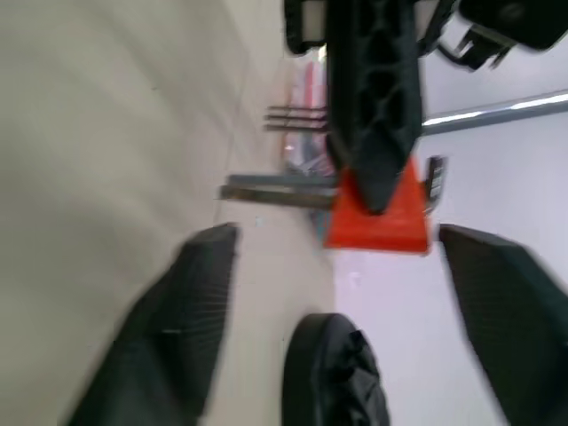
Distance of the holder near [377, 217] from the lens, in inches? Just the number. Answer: 3.7
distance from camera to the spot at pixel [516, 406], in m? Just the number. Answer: 0.066
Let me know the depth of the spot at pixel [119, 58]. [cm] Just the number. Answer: 16.3
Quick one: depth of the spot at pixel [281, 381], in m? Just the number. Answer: 0.329
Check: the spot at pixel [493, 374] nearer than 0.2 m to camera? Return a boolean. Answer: True
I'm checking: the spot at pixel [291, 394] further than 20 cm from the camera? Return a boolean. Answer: True
